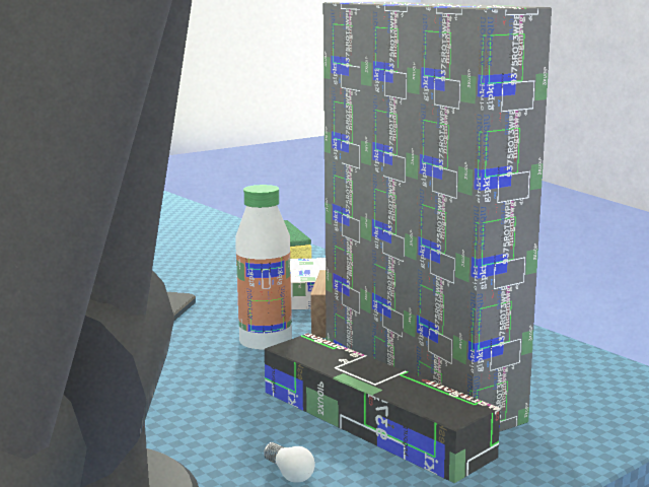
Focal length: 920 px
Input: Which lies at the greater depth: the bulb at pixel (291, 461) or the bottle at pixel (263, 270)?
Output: the bottle
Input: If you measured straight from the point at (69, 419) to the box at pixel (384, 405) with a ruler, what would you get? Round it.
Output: 28 centimetres
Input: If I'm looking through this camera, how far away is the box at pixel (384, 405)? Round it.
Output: 61 centimetres
